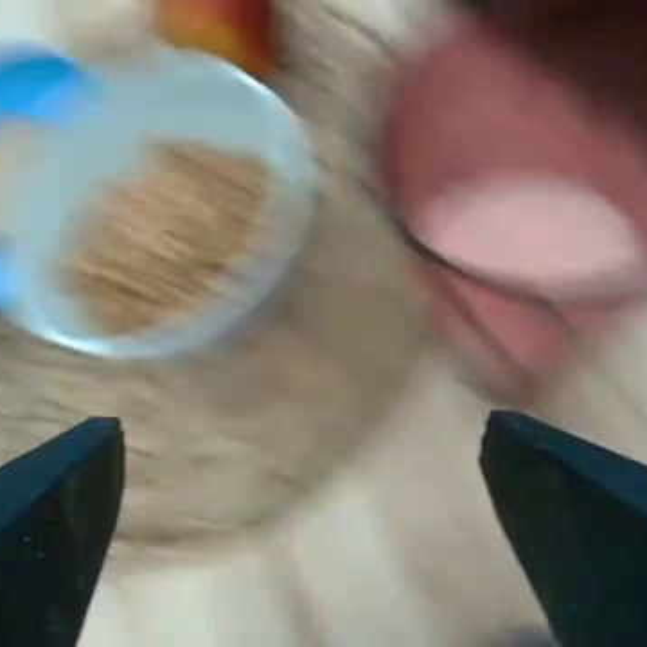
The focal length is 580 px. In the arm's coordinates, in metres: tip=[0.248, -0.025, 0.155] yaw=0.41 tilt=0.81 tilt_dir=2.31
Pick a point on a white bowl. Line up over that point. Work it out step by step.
White bowl: pixel (186, 97)
Spot straight below the gripper: (403, 506)
Offset right in the picture ≈ -0.083 m
Offset up in the picture ≈ 0.194 m
Picture right, in the arm's axes = (cos(yaw), sin(yaw)) = (cos(0.41), sin(0.41)) = (0.917, 0.399)
Picture up, in the arm's axes = (-sin(yaw), cos(yaw)) = (-0.399, 0.917)
Move = offset right × picture right + offset up × picture up = -0.083 × (0.917, 0.399) + 0.194 × (-0.399, 0.917) = (-0.154, 0.145) m
Target = tip + move = (0.248, -0.025) + (-0.154, 0.145) = (0.094, 0.120) m
Distance to move = √((-0.154)² + 0.145²) = 0.212 m
Lined up before moving (within 0.02 m)? 0.212 ≥ 0.02, so no
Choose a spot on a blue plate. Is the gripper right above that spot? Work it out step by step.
Blue plate: pixel (27, 83)
Spot straight below the gripper: (403, 506)
Offset right in the picture ≈ -0.221 m
Offset up in the picture ≈ 0.279 m
Picture right, in the arm's axes = (cos(yaw), sin(yaw)) = (cos(0.41), sin(0.41)) = (0.917, 0.399)
Picture up, in the arm's axes = (-sin(yaw), cos(yaw)) = (-0.399, 0.917)
Move = offset right × picture right + offset up × picture up = -0.221 × (0.917, 0.399) + 0.279 × (-0.399, 0.917) = (-0.314, 0.168) m
Target = tip + move = (0.248, -0.025) + (-0.314, 0.168) = (-0.066, 0.143) m
Distance to move = √((-0.314)² + 0.168²) = 0.356 m
Lined up (within 0.02 m)? 0.356 ≥ 0.02, so no
